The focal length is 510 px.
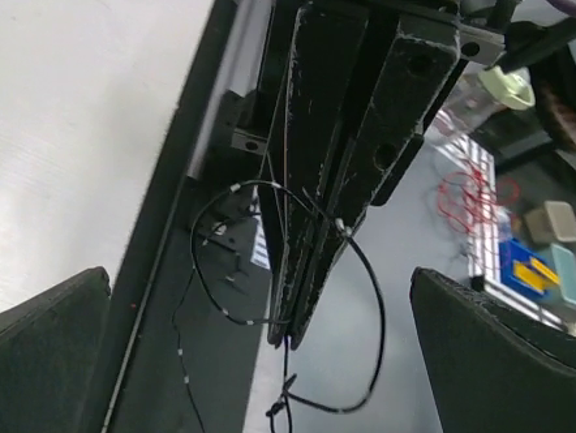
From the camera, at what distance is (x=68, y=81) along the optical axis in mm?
502

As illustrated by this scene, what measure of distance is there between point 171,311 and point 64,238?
121 millimetres

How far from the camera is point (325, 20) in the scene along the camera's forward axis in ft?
0.535

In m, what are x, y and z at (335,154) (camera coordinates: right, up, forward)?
(0.017, 0.023, 0.188)

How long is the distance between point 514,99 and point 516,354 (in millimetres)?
809

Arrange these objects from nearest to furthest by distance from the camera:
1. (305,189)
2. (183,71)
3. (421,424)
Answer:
(305,189) < (183,71) < (421,424)

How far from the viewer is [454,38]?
0.166 metres

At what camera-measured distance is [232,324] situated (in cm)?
53.0

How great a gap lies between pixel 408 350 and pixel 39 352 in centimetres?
64.9

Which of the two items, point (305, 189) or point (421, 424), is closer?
point (305, 189)

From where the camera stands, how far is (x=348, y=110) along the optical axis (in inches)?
7.22

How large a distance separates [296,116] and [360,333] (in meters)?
0.510

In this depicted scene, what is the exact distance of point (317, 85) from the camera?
0.175m

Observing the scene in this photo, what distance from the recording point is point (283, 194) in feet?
0.649

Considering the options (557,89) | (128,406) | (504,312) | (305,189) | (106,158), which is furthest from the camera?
(557,89)

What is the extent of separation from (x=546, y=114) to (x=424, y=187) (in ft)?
4.342

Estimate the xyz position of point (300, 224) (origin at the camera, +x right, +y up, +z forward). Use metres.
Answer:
(0.004, -0.003, 0.190)

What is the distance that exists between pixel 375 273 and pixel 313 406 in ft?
0.696

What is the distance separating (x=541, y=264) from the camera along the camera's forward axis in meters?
2.832

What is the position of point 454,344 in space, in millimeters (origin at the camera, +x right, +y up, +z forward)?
(38, -29, 118)

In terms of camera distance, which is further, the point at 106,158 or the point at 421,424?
the point at 421,424

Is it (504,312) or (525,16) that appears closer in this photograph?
(504,312)

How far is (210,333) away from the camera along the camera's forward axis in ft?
1.673
